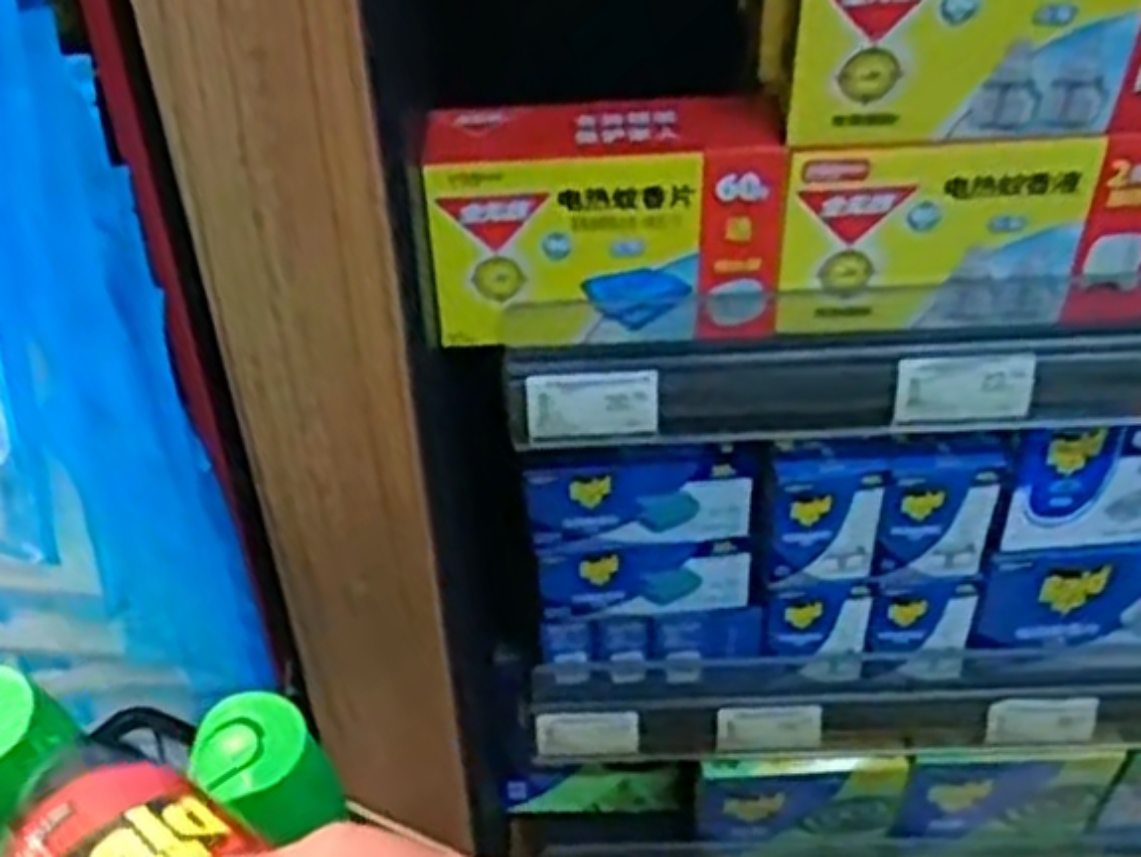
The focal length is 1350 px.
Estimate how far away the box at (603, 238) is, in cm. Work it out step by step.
Endpoints: (427, 231), (783, 215)
Actual span ~ 17.2 cm
Span in the image = sqrt((783 - 427)**2 + (231 - 215)**2) = 356 px
Distance from the camera = focal length * actual span / span in the image = 1350 * 17.2 / 356 = 65.2 cm
